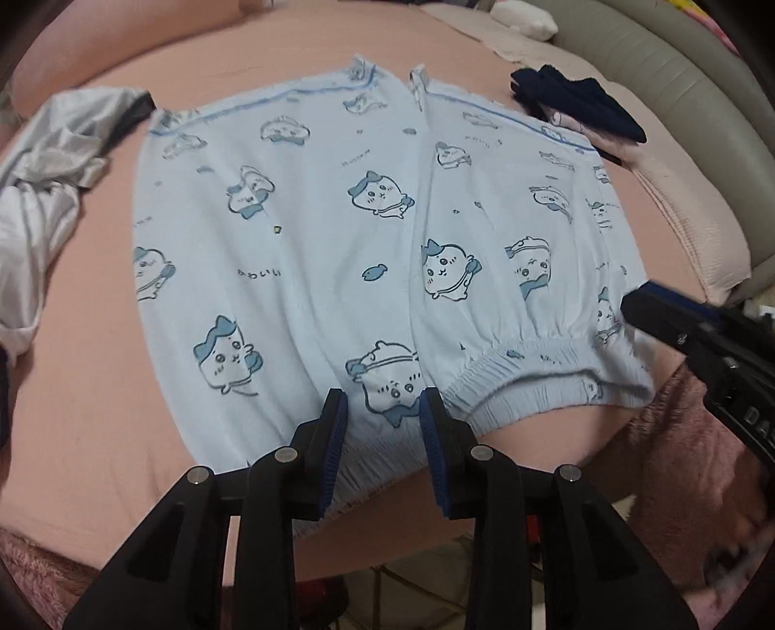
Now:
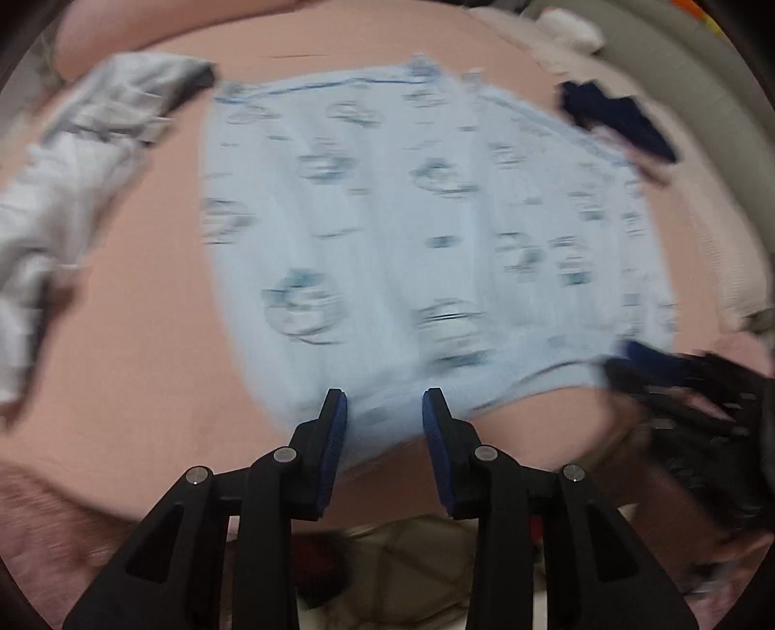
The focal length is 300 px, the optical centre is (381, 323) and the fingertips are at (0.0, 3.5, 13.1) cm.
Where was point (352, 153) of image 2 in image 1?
[285, 177]
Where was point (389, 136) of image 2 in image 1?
[324, 153]
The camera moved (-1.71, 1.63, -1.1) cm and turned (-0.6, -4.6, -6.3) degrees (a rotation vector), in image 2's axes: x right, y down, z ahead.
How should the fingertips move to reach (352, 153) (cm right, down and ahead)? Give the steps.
In image 1: (285, 177)
Lens distortion: too large to triangulate
Depth by eye ≈ 17.5 cm
Right of the camera ≈ -1.9 cm
Down from the camera ≈ -11.2 cm
From the fingertips = (right, down, depth) - fingertips = (-1.9, -11.2, 17.5) - (0.0, 3.5, 13.1) = (-1.9, -14.7, 4.4) cm
Would the fingertips close on that exact spot? no
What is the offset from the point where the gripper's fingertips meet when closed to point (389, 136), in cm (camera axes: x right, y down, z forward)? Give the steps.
In image 1: (324, 153)
Lens distortion: too large to triangulate
Depth by eye ≈ 18.7 cm
Right of the camera ≈ 0.5 cm
Down from the camera ≈ -13.5 cm
From the fingertips = (right, down, depth) - fingertips = (0.5, -13.5, 18.7) - (0.0, 3.5, 13.1) = (0.5, -17.0, 5.6) cm
Would the fingertips close on that exact spot? no
